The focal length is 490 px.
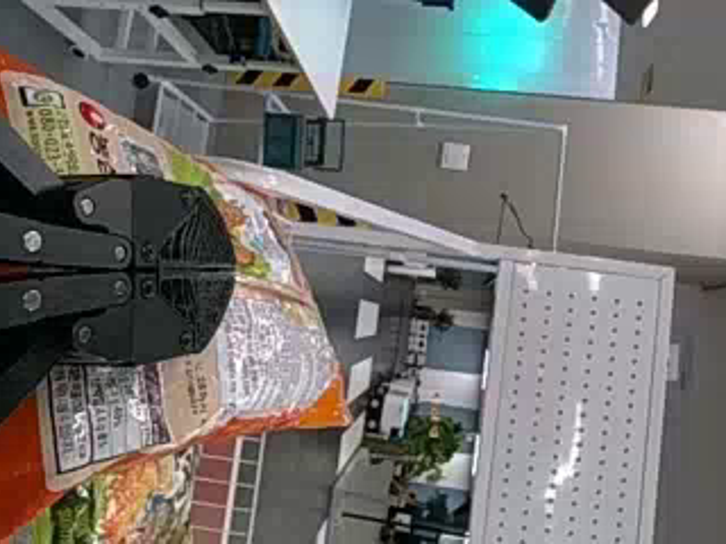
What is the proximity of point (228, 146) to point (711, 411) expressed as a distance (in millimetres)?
2824

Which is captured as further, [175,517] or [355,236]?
[355,236]

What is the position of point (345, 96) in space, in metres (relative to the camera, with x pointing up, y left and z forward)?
(0.822, 0.077, 2.300)

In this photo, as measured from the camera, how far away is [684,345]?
2.79 metres

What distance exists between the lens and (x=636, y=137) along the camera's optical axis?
2.10 metres

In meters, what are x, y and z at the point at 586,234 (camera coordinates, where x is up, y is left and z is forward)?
(0.167, -0.992, 2.110)

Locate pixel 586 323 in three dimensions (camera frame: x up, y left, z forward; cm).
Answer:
(-5.6, -24.7, 52.5)

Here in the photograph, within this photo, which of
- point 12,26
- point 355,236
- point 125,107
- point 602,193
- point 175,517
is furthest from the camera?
point 602,193

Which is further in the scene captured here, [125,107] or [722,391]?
[722,391]

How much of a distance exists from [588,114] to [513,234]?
65.7cm

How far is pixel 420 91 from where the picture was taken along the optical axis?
2333mm

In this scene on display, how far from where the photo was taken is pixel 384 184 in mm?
2291

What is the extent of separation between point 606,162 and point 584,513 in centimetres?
196.3

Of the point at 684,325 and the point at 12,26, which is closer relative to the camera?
the point at 12,26

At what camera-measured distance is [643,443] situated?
512mm

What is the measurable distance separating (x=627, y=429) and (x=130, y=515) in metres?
0.49

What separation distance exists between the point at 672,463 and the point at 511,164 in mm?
2096

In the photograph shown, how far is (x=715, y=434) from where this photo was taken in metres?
2.40

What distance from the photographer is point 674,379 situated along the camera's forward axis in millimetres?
2821

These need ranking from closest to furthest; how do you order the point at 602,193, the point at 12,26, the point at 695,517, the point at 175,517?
the point at 175,517 < the point at 12,26 < the point at 602,193 < the point at 695,517

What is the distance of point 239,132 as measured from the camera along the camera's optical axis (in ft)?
7.67

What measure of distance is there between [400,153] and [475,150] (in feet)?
1.13

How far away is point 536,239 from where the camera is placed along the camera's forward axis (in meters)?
2.14
